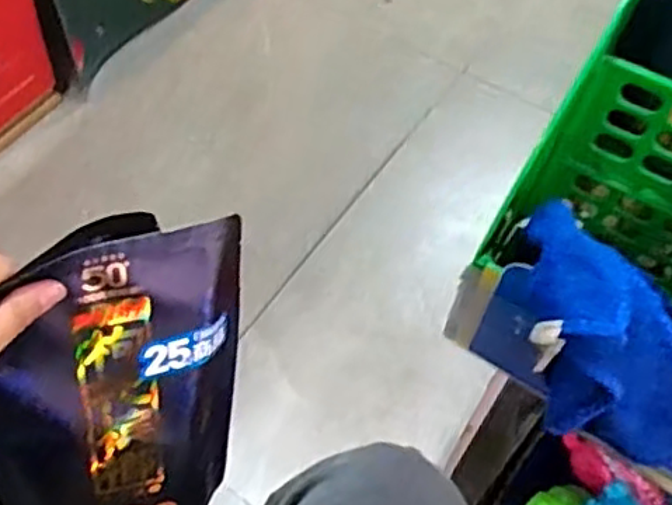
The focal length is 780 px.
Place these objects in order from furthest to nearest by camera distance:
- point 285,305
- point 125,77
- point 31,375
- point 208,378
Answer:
point 125,77 → point 285,305 → point 208,378 → point 31,375

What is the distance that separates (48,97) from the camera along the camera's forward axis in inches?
47.08

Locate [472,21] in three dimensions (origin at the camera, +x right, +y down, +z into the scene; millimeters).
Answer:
(249, -430, 1461)

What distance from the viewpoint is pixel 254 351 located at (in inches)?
41.49

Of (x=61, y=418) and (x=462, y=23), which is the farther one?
(x=462, y=23)

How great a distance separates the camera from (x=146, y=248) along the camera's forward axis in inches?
15.57

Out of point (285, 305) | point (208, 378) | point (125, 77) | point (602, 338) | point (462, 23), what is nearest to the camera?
point (602, 338)

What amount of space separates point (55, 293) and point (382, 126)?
930 millimetres

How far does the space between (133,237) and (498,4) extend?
127.1 cm

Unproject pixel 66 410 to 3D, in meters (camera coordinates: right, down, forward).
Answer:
(-0.150, 0.087, 0.427)

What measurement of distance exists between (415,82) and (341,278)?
0.391m

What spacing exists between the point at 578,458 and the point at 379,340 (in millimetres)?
421

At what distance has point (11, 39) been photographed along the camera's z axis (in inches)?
42.49

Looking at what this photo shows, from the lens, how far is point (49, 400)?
41.9cm

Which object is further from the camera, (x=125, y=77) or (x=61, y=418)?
(x=125, y=77)

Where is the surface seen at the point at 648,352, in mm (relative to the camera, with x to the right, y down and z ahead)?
(132, 42, 358)

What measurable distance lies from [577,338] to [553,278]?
0.028 meters

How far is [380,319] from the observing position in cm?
114.5

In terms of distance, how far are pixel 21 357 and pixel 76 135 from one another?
881 mm

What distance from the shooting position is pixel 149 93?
126.4cm

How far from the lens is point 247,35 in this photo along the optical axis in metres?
1.330

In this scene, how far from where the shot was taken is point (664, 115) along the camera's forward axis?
41.0 centimetres
